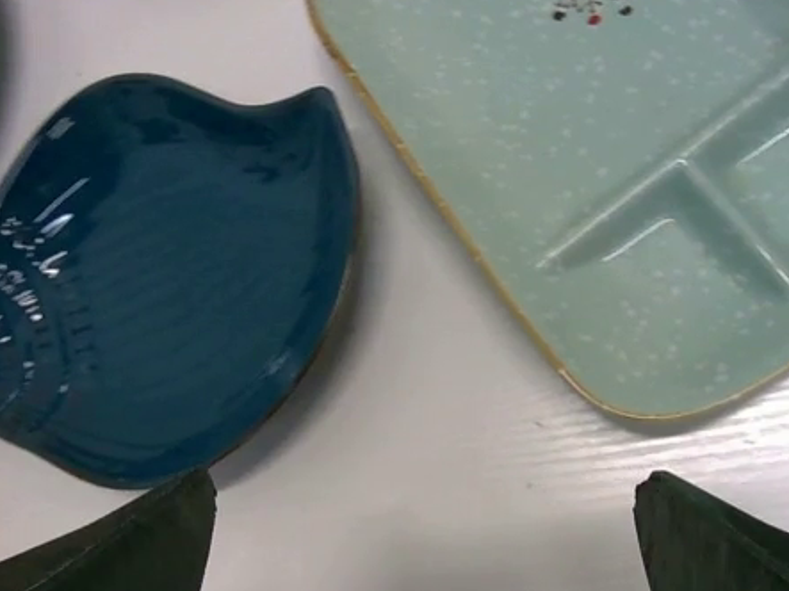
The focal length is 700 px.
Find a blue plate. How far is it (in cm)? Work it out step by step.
Location: (136, 303)
Opposite edges: (52, 461), (238, 107)
Apparent span = √((238 − 52)² + (461 − 107)²) = 400 px
True span ≈ 14.5 cm
Distance from the camera = focal length × true span / apparent span = 700 × 14.5 / 400 = 25.4 cm
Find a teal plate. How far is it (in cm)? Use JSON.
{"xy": [695, 153], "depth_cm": 21.4}
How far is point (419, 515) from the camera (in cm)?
23.8
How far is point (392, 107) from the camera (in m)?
0.239
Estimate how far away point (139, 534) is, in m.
0.111
